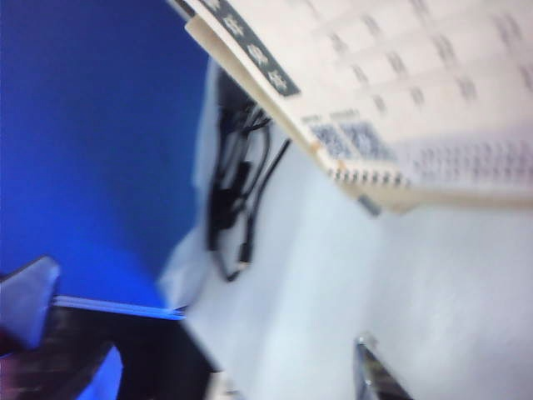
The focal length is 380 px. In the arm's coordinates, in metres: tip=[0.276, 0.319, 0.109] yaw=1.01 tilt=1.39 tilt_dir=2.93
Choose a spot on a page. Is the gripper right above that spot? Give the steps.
Page: pixel (416, 92)
Going straight down, the gripper lands at: (478, 385)
Error right in the image ≈ 0.053 m, after correcting for the viewing angle (in raw pixels, the point is left of the landing spot)
Error up in the image ≈ 0.052 m
Image right, in the arm's axes = (cos(yaw), sin(yaw)) = (cos(1.01), sin(1.01)) = (0.532, 0.847)
Image up, in the arm's axes = (-sin(yaw), cos(yaw)) = (-0.847, 0.532)
Move = error right × image right + error up × image up = 0.053 × (0.532, 0.847) + 0.052 × (-0.847, 0.532) = (-0.016, 0.073) m
Goal = tip + move = (0.276, 0.319) + (-0.016, 0.073) = (0.260, 0.392) m
Length of the move = √((-0.016)² + 0.073²) = 0.075 m
Lined up (within 0.02 m)? 0.075 ≥ 0.02, so no
